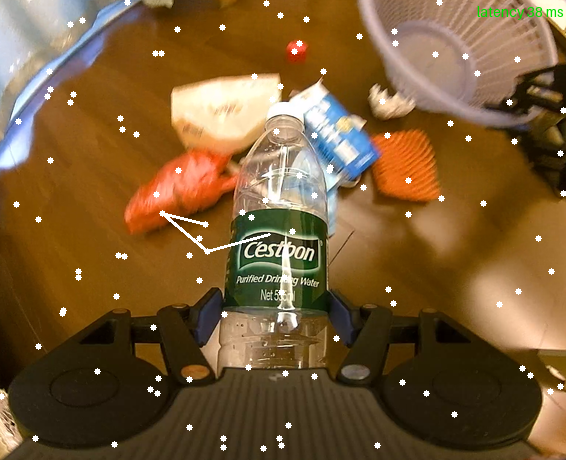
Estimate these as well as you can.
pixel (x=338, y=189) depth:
32.8 cm
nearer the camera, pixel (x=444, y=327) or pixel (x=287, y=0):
pixel (x=444, y=327)
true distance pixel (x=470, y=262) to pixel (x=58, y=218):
60.6 cm
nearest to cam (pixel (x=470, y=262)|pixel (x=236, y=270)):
pixel (x=236, y=270)
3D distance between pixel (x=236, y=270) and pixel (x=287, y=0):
62.4 cm
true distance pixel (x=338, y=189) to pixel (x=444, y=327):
26.3 cm
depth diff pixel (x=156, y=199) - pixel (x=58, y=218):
-5.6 cm
